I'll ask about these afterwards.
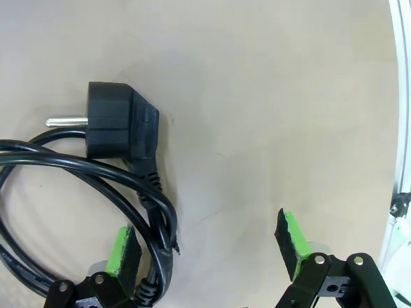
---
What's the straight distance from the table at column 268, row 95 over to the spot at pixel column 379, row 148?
It comes to 9.4 cm.

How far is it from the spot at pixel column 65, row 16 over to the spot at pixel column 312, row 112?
Close to 15.6 cm.

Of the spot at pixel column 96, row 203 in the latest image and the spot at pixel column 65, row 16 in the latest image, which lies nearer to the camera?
The closer one is the spot at pixel column 65, row 16 in the latest image.

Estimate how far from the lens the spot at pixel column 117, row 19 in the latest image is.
Its depth is about 12.0 cm.

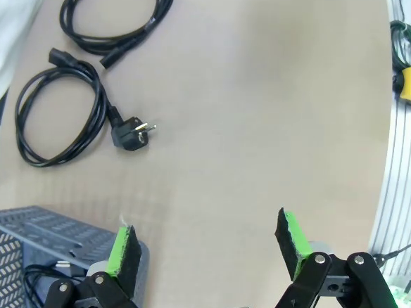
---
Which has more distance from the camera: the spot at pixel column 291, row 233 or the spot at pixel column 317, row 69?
I'd go with the spot at pixel column 317, row 69.

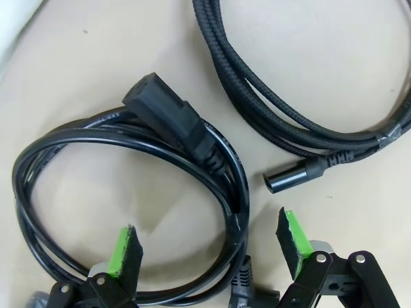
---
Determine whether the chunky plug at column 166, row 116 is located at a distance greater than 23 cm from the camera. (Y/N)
N

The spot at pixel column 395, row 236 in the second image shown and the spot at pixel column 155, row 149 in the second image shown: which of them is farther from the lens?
The spot at pixel column 395, row 236 in the second image shown is more distant.

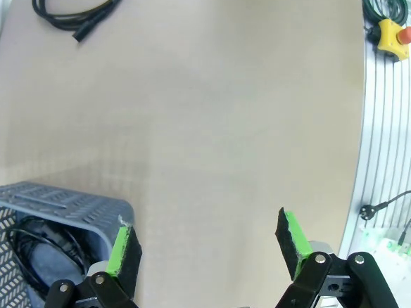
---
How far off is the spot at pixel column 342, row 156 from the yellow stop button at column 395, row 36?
About 35.4 cm, straight-line.

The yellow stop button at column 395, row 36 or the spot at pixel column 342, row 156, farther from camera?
It would be the yellow stop button at column 395, row 36.

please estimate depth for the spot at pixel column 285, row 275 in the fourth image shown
That's 34.6 cm.

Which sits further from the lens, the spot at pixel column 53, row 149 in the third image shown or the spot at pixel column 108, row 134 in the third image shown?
It would be the spot at pixel column 53, row 149 in the third image shown.

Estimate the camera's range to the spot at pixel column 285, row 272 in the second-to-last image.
Its depth is about 17.2 cm.

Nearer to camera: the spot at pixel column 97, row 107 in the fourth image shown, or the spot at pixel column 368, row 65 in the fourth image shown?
Pretty sure it's the spot at pixel column 97, row 107 in the fourth image shown.

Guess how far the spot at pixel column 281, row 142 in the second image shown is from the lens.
31.6 cm, roughly.

